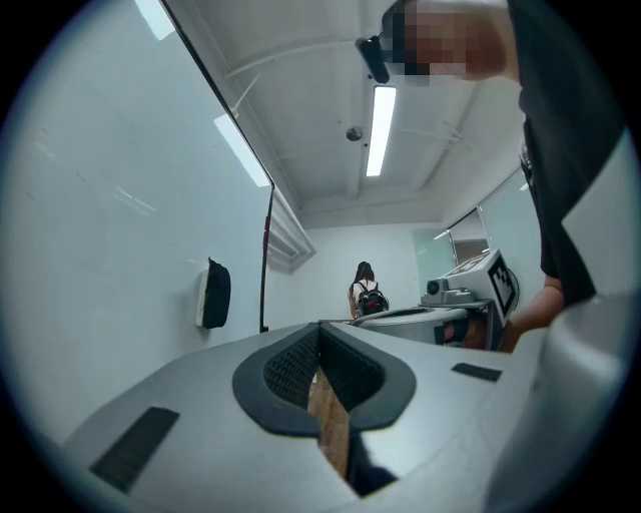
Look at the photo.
Is the distance from the camera to pixel (274, 240) smaller than the distance from the camera to pixel (423, 304)? Return a boolean.

False

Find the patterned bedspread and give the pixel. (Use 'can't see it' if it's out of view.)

can't see it

Depth check: which is nearer the camera, pixel (345, 294) or pixel (359, 192)?

Pixel (345, 294).

Depth estimate for the eraser, please. In feet, please. (Use 'can't see it' if it's out of view.)

0.8 feet.

